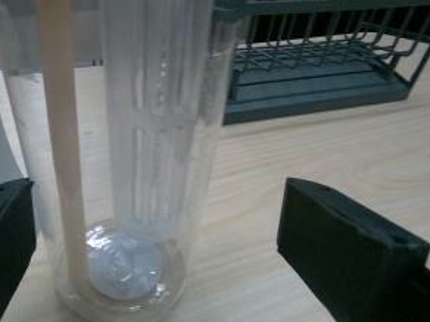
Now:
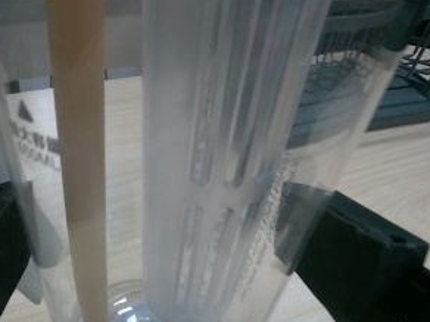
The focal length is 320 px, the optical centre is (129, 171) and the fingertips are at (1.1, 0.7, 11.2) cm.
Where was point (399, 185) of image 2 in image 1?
[349, 153]
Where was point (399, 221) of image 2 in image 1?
[341, 181]
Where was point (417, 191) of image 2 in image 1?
[362, 158]
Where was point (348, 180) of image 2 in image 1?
[304, 149]
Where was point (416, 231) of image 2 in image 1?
[354, 188]
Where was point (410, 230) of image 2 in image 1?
[349, 187]
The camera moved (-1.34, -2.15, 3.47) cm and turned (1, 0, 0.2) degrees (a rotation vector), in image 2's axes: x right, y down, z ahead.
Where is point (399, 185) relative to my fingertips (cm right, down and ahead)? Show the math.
Same point in image 1: (349, 153)
Lens distortion: small
With the camera's turn undone = (349, 153) rotated by (-1, 0, -0.2) degrees = (349, 158)
Disparity in x = 349 - 399 = -50 px
Pixels from centre = 349 - 129 = 220 px
Depth = (focal length * move right - pixels from centre * move ahead) / disparity = (320 * (-1.34) - 220 * 3.47) / (-50) = (-428.8 - 763.4) / (-50) = -1192.2 / (-50) = 23.8 cm
Right of the camera: about 20.4 cm
Down from the camera: about 1.1 cm
From the fingertips = (right, down, depth) - fingertips = (20.4, 1.1, 23.8) - (1.1, 0.7, 11.2) = (19.3, 0.4, 12.6) cm
Between the fingers? no
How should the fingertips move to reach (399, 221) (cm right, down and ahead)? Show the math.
Same point in image 1: (341, 181)
Lens distortion: small
With the camera's turn undone = (341, 181) rotated by (-1, 0, -0.2) degrees = (341, 186)
Disparity in x = 341 - 399 = -58 px
Pixels from centre = 341 - 129 = 212 px
Depth = (focal length * move right - pixels from centre * move ahead) / disparity = (320 * (-1.34) - 212 * 3.47) / (-58) = (-428.8 - 735.64) / (-58) = -1164.44 / (-58) = 20.1 cm
Right of the camera: about 17.2 cm
Down from the camera: about 3.2 cm
From the fingertips = (right, down, depth) - fingertips = (17.2, 3.2, 20.1) - (1.1, 0.7, 11.2) = (16.1, 2.5, 8.9) cm
Between the fingers? no
